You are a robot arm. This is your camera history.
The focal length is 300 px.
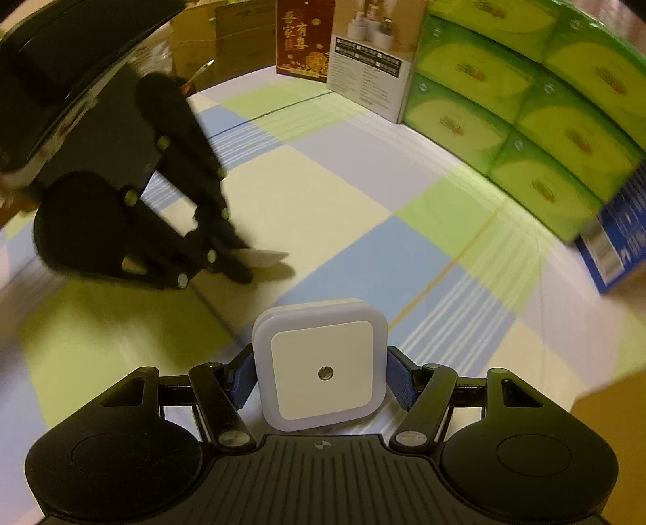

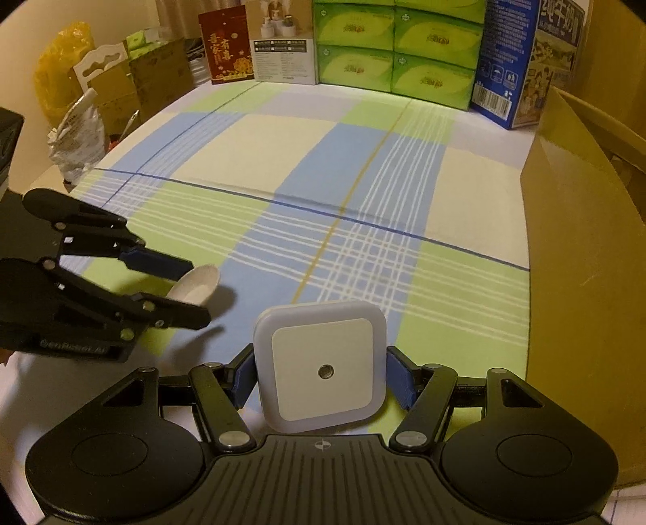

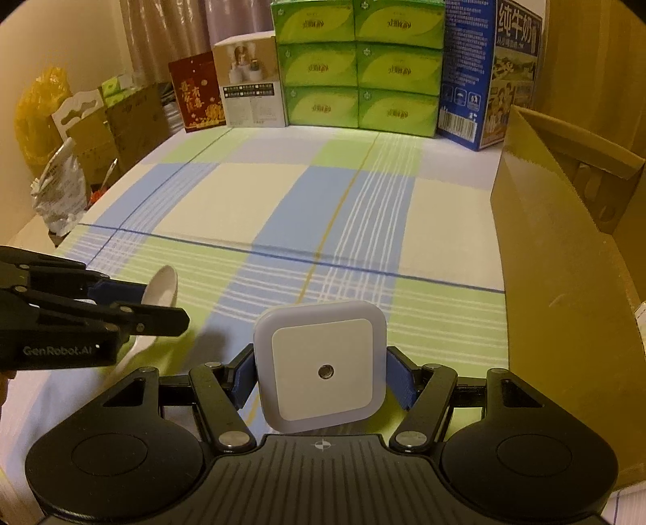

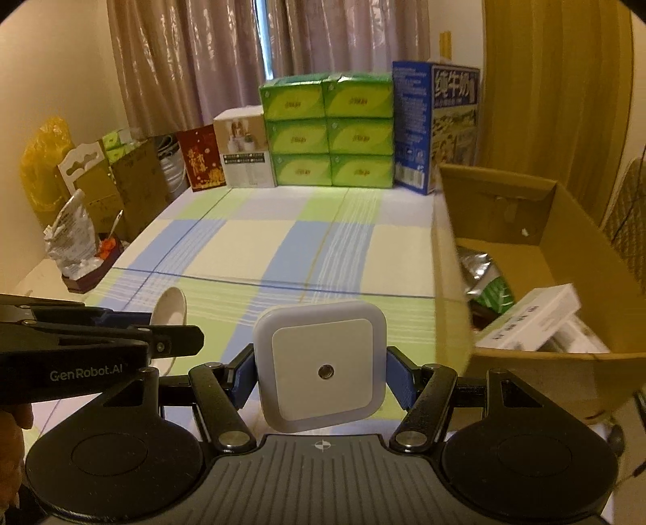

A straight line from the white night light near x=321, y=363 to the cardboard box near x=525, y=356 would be 137 millimeters long.
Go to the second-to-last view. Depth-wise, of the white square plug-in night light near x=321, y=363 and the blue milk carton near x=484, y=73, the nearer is the white square plug-in night light.
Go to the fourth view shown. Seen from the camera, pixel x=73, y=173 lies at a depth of 1037 millimeters.
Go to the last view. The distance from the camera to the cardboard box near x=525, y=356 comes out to 158 millimeters.
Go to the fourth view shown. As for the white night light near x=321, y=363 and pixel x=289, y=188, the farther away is pixel x=289, y=188.
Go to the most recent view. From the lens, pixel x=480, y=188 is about 400 millimeters away.
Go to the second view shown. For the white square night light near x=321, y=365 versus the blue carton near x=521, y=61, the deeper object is the blue carton.
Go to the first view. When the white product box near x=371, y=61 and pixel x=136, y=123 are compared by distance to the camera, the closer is pixel x=136, y=123.
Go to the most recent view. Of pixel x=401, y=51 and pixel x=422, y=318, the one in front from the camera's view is pixel x=422, y=318.
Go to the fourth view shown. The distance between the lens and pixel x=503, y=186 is 383 millimeters.
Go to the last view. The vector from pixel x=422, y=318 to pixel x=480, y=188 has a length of 224 millimeters.
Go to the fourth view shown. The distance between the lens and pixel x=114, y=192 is 1001 millimeters.
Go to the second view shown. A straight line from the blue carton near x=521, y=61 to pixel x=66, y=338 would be 549 millimeters long.
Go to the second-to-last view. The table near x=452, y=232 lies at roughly 292 millimeters from the camera.
